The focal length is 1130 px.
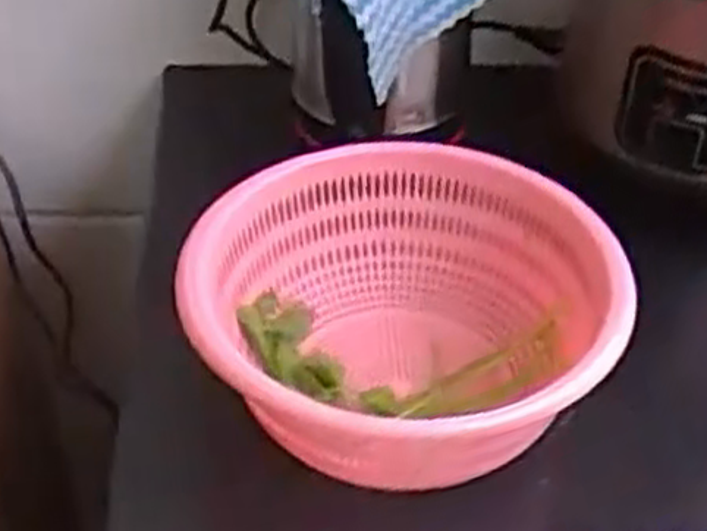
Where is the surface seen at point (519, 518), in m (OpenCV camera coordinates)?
(0.100, 0.152, 0.675)

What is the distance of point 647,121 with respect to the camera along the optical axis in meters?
0.83

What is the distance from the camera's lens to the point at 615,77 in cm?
90.5

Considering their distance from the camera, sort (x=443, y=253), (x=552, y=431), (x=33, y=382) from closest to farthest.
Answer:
(x=552, y=431), (x=443, y=253), (x=33, y=382)

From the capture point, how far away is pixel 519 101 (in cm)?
100.3

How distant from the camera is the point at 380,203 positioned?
75.7 cm

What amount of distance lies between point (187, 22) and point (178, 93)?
0.07 metres

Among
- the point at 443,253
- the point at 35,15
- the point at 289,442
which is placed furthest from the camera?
the point at 35,15

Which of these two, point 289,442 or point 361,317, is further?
point 361,317

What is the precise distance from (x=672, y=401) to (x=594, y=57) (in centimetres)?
35.4

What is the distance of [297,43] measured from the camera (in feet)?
3.29

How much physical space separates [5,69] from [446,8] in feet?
1.29

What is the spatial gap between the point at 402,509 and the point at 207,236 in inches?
7.85

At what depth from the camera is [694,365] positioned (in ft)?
3.46

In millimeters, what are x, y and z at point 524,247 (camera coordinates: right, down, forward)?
(112, -12, 743)

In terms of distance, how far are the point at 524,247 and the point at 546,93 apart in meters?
0.29

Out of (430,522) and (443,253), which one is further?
(443,253)

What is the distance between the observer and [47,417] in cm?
113.8

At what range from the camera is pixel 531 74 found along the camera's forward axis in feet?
3.23

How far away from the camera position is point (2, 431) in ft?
3.73

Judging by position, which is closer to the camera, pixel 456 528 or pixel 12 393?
pixel 456 528

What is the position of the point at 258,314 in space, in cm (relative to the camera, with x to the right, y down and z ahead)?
(-6.0, 3.1, 72.1)

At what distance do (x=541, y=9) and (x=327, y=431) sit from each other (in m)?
0.48
